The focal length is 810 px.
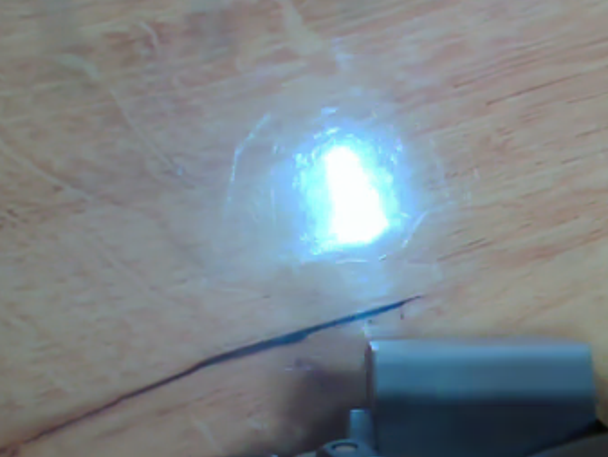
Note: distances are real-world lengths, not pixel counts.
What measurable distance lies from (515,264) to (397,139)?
52 millimetres

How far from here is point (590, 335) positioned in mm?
242

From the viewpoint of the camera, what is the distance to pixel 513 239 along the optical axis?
0.245 m

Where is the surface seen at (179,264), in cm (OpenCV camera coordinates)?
(-3.8, 1.1, 24.8)

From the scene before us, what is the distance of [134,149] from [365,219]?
7.4 cm

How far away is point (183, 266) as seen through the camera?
248mm

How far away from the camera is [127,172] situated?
0.824ft

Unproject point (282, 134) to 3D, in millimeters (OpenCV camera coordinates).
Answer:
(-7, -29, 250)

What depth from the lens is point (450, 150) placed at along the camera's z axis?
0.814 feet

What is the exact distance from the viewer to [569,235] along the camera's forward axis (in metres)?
0.245

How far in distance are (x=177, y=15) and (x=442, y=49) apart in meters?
0.083

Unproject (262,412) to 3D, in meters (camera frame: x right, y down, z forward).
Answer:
(-0.012, 0.055, 0.243)

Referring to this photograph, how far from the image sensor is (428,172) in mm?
248

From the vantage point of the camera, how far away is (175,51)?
9.99 inches

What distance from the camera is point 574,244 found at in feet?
0.802

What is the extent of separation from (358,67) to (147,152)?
7.0 centimetres

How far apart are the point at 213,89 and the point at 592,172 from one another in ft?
0.389

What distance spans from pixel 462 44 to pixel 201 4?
8.2 centimetres
